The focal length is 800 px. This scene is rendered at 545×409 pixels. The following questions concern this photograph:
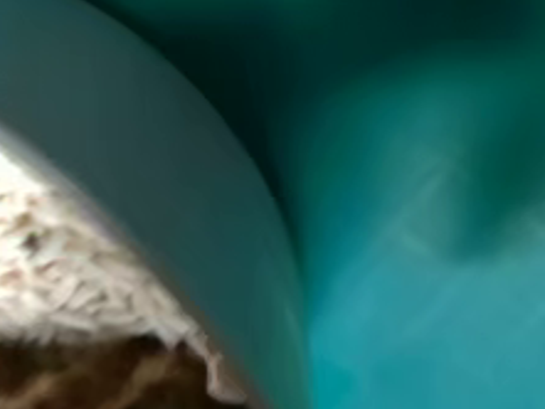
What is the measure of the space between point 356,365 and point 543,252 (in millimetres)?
35

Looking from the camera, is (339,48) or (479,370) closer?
(339,48)

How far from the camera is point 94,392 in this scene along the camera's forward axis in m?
0.112

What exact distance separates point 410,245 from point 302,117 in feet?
0.079

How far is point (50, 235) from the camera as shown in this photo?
0.351 ft

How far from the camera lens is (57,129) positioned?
2.54 inches

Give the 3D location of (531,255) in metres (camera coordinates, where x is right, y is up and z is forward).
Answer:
(0.036, -0.007, 0.109)

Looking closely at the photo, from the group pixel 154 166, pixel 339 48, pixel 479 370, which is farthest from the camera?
pixel 479 370

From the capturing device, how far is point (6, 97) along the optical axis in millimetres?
63

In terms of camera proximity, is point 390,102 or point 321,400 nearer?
point 390,102

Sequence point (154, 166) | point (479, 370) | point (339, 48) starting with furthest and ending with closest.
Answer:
point (479, 370), point (339, 48), point (154, 166)

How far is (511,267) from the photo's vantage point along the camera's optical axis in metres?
0.110

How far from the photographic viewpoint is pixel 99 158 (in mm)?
66

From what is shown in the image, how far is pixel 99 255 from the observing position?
0.109m

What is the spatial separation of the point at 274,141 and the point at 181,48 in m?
0.017

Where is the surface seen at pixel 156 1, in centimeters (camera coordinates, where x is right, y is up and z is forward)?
(-1.4, 2.6, 10.1)

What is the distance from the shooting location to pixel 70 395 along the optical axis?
0.366ft

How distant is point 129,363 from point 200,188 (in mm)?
43

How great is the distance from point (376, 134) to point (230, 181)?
0.022 metres

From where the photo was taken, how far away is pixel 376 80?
0.329ft

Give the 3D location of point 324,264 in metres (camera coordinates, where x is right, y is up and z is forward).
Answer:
(0.008, -0.009, 0.117)

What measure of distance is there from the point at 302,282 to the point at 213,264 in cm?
4.8
